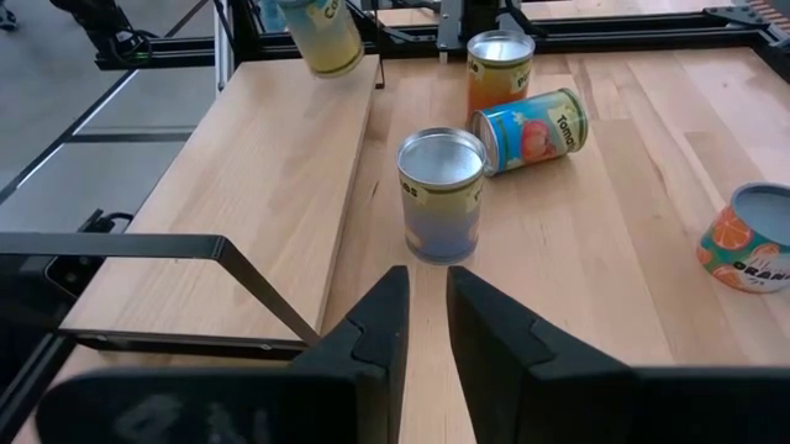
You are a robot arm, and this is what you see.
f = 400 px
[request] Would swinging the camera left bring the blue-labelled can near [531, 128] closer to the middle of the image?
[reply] no
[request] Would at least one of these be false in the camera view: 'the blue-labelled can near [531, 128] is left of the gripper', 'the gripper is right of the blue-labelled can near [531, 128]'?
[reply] yes
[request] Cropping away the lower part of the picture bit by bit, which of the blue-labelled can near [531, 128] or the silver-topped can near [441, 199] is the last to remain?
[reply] the blue-labelled can
